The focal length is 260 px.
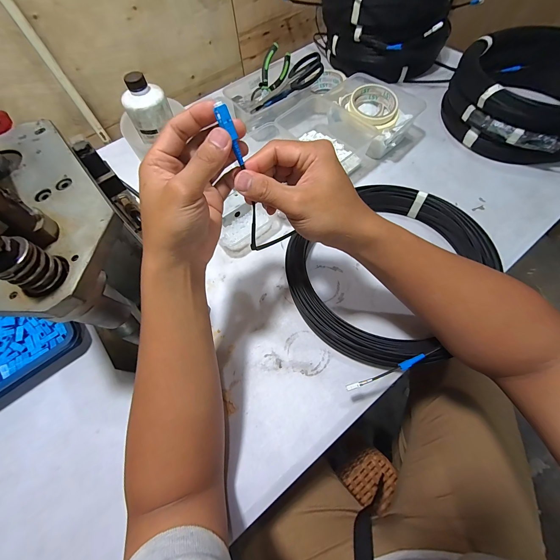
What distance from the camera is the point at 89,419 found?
346 mm

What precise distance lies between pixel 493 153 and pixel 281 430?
0.611m

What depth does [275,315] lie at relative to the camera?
40.7 centimetres

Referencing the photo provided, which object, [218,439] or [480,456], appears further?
[480,456]

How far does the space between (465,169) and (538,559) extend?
60.2 centimetres

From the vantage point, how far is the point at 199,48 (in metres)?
0.693

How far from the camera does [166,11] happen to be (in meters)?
0.598

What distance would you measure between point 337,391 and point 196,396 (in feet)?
0.612

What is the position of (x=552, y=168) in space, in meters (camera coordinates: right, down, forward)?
(0.501, -0.205, 0.483)

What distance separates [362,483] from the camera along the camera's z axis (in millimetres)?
506

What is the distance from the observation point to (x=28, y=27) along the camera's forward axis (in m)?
0.445

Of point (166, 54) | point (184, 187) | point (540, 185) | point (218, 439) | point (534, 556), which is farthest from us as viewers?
point (166, 54)

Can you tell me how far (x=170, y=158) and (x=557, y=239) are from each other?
167.1 cm

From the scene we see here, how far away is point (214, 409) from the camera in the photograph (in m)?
0.276

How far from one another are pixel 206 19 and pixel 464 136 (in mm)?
676

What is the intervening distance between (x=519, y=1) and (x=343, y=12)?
0.893m

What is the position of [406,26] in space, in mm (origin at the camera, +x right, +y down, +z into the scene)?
(258, -521, 539)

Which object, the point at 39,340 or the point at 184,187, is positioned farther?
the point at 39,340

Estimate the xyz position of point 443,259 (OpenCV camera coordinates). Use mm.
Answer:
(162, -20, 260)

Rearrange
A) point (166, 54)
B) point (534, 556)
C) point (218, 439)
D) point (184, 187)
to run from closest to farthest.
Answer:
point (184, 187), point (218, 439), point (534, 556), point (166, 54)

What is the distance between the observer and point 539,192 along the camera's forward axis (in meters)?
0.465

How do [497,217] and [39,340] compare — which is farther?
[497,217]

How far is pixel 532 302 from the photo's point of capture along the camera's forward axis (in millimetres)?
255
